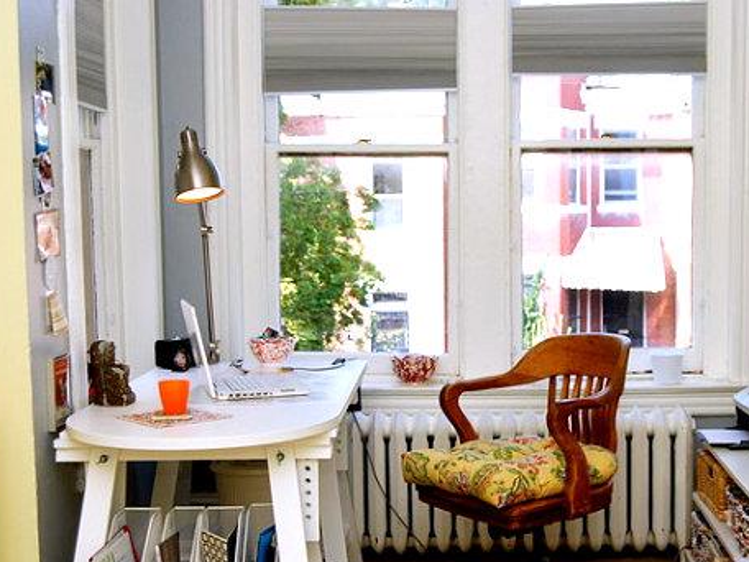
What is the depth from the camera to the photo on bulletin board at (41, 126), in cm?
360.2
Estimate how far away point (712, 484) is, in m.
4.488
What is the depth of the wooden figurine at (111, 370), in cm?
377.5
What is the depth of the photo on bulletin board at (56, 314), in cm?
368.0
